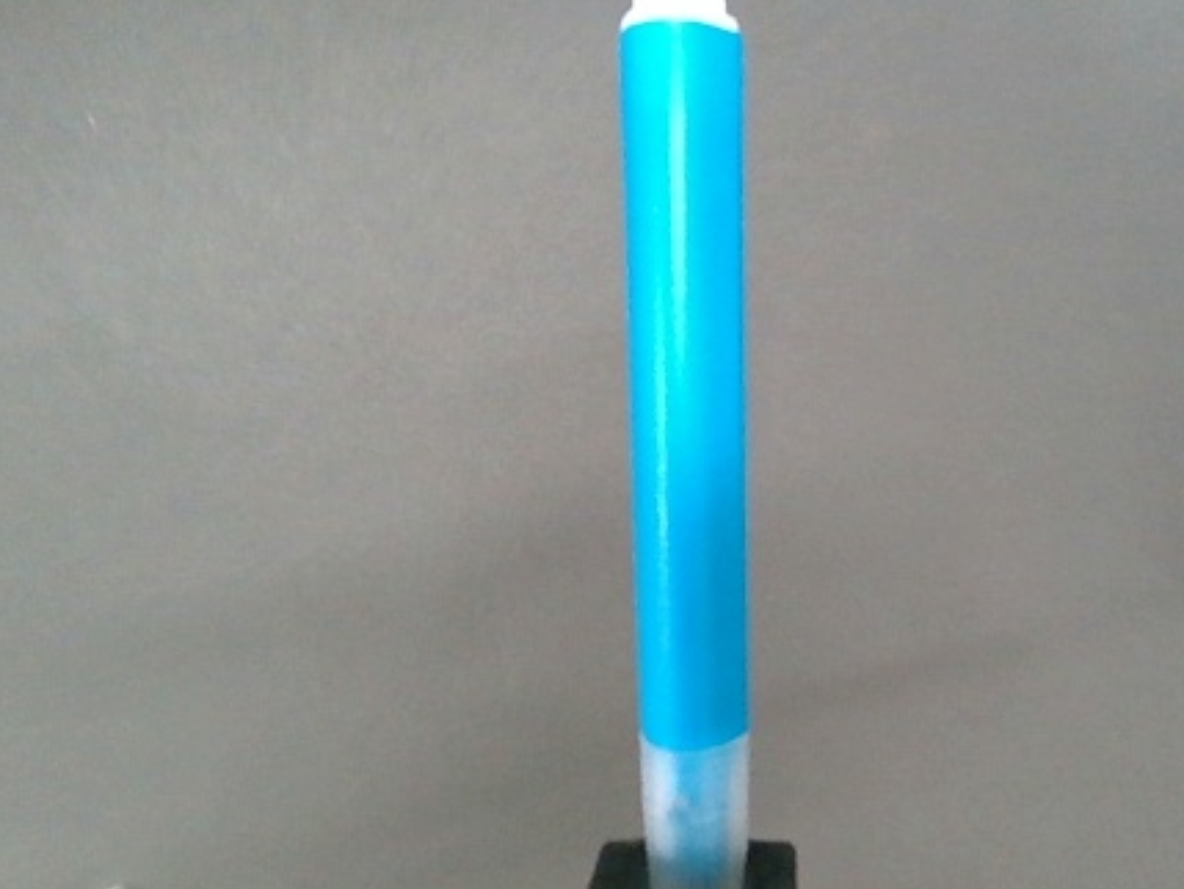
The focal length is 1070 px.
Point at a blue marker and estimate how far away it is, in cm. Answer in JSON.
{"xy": [677, 31], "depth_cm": 11.6}
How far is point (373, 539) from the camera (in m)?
0.365
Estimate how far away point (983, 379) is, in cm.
32.1
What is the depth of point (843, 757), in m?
0.370
